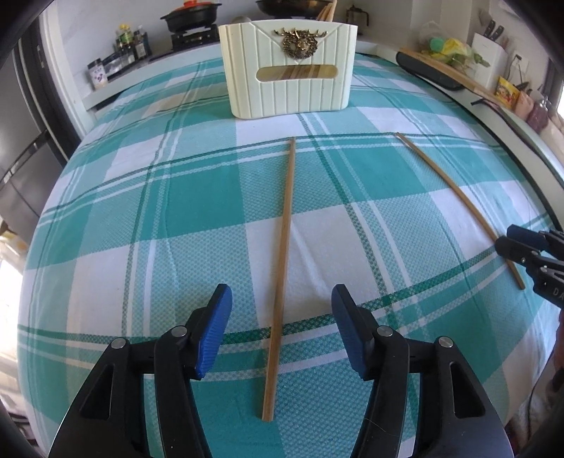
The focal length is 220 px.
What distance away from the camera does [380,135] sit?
8.72 inches

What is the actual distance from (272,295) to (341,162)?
0.14 meters

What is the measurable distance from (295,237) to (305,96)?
0.19 metres

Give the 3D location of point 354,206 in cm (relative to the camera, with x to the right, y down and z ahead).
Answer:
(5.7, -2.0, 16.1)

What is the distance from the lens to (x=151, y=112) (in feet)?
0.97

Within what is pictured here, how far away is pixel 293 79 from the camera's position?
205 millimetres

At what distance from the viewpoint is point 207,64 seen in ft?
1.47

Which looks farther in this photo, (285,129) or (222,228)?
(285,129)

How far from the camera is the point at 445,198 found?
16.8 centimetres

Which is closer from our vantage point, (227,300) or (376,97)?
(227,300)

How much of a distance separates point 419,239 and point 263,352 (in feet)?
0.45

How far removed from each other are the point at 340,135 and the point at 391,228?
125mm

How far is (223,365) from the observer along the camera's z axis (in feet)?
0.34

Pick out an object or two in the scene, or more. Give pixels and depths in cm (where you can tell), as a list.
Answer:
- teal checked tablecloth (176, 197): 17.4 cm
- cream utensil holder (289, 67): 19.1 cm
- black pot (192, 15)

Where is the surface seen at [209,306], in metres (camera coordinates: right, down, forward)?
(-0.032, 0.033, 0.092)

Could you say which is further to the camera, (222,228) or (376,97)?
(376,97)

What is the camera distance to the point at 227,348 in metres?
0.11

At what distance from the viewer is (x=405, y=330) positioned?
10.9cm
